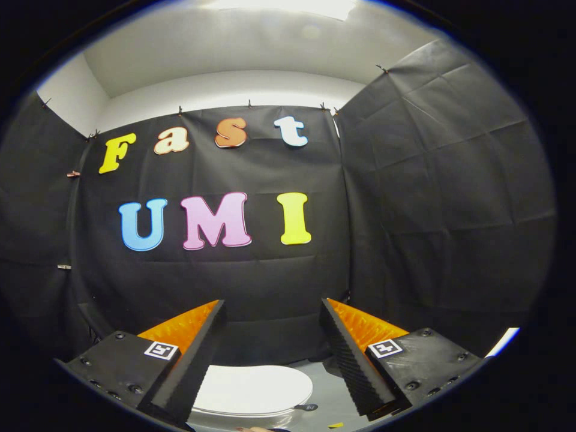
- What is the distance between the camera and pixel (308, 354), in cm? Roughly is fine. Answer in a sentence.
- Looking through the camera, pixel (308, 354) is about 85 centimetres away.
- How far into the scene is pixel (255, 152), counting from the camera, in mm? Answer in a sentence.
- The camera sees pixel (255, 152) at a depth of 1072 millimetres.
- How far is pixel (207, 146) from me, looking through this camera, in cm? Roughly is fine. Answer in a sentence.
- The camera is separated from pixel (207, 146) by 102 centimetres.
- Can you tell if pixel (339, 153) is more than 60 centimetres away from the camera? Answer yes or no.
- Yes.
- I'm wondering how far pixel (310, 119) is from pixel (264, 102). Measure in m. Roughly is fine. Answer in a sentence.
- Between pixel (264, 102) and pixel (310, 119), the distance is 0.37 metres.
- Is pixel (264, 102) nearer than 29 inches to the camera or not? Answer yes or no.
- No.
